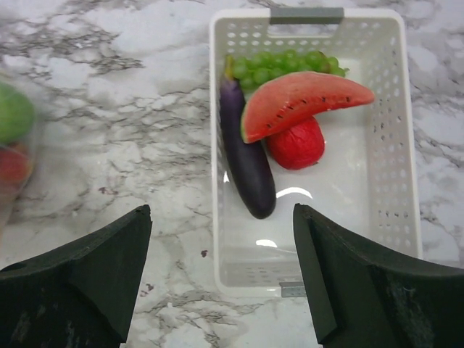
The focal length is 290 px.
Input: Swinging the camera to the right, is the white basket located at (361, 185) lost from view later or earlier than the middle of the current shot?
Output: later
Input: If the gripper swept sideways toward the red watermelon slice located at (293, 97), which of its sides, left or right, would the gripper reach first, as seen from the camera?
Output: left
